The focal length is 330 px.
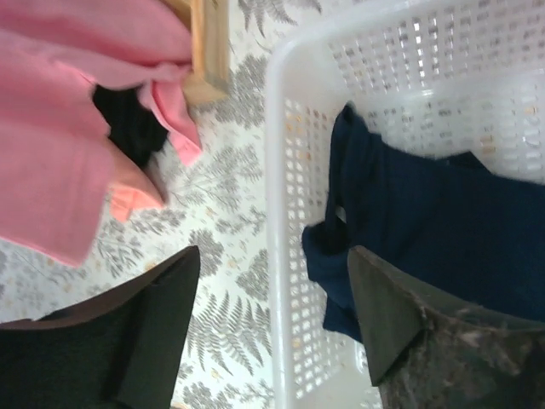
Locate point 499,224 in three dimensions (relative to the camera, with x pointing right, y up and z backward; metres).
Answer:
(0.176, -0.013, -0.260)

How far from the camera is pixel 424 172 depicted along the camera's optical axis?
0.969 feet

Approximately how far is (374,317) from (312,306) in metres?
0.174

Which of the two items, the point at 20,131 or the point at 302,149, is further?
the point at 302,149

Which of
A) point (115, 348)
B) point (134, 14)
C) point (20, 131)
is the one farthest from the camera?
point (134, 14)

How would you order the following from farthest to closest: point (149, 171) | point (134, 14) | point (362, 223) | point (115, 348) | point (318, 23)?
point (149, 171)
point (134, 14)
point (362, 223)
point (318, 23)
point (115, 348)

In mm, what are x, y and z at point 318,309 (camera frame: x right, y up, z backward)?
(38, -90, -295)

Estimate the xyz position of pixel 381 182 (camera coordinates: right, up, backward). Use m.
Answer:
(0.093, 0.023, -0.293)

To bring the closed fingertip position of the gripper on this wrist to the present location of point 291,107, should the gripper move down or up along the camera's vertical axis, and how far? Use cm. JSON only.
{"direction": "up", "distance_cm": 10.3}

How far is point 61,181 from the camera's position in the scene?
0.699 feet

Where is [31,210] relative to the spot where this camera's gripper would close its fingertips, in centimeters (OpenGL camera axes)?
(-14.0, 1.7, -4.2)

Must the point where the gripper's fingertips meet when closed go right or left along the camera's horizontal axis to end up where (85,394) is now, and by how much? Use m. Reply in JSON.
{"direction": "left", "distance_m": 0.038}

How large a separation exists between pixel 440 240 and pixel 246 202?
0.709ft

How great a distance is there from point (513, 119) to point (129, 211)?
1.553ft

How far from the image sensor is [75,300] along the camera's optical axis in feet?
1.800

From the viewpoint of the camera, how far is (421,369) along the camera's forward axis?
0.080 m

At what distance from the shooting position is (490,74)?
0.930 ft

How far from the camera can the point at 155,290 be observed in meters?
0.099

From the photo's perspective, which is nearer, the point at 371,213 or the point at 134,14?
the point at 371,213

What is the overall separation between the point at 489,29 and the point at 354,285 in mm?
225

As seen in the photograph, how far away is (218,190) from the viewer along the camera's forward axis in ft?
1.383

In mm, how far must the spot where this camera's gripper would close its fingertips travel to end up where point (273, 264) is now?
118

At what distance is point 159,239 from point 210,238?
3.52 inches

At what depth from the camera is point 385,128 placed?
0.325 metres

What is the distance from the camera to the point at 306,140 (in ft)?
0.964

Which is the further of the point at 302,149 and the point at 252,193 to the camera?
the point at 252,193

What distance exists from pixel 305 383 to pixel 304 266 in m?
0.096
